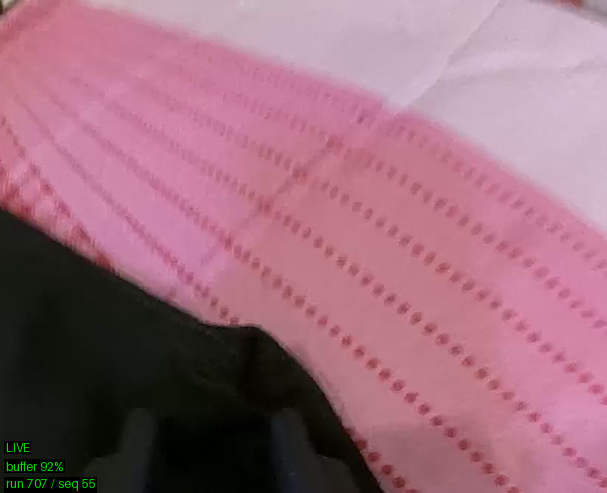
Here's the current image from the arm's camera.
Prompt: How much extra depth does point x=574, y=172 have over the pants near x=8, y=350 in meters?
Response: 0.022m

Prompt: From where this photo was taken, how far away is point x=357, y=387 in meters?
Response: 0.130m

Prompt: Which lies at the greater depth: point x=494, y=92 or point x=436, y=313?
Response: Point x=494, y=92

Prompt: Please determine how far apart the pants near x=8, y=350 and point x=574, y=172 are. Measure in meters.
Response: 0.223m

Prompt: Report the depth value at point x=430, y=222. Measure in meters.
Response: 0.155m

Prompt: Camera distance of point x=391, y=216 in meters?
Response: 0.159m

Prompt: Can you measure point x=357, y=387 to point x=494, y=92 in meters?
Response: 0.142m

